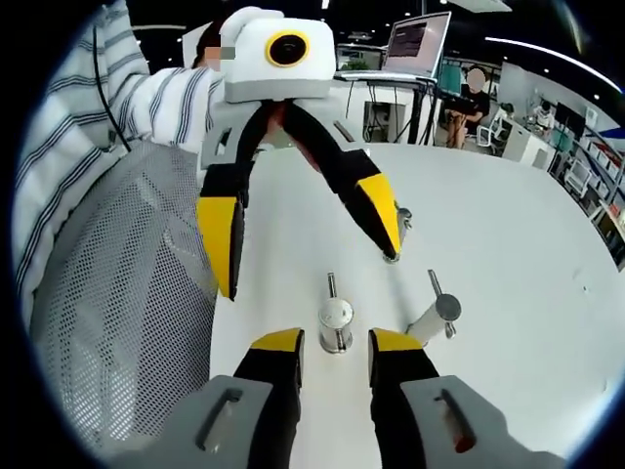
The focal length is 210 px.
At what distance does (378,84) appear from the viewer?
437mm

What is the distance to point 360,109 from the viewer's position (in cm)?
161.0

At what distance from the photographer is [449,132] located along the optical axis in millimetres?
1594

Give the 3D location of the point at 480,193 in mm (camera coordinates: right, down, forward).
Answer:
(292, -85, 304)

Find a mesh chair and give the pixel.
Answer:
[128,294]

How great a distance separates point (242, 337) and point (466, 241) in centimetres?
27.8

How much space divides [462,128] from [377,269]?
6.752 ft

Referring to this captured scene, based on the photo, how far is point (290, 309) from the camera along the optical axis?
0.584 ft

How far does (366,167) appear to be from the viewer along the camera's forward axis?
11.8 centimetres

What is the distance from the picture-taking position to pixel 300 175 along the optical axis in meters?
0.34

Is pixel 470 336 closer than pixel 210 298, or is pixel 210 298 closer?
pixel 470 336

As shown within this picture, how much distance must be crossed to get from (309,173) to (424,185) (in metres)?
0.20

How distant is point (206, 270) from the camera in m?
0.23

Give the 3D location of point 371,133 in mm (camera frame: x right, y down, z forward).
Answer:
(564, -1308, 2285)

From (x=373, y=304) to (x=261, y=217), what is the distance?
0.18 m

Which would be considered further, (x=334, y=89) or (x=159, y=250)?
(x=334, y=89)

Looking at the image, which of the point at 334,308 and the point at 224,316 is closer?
the point at 334,308

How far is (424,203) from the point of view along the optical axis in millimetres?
279
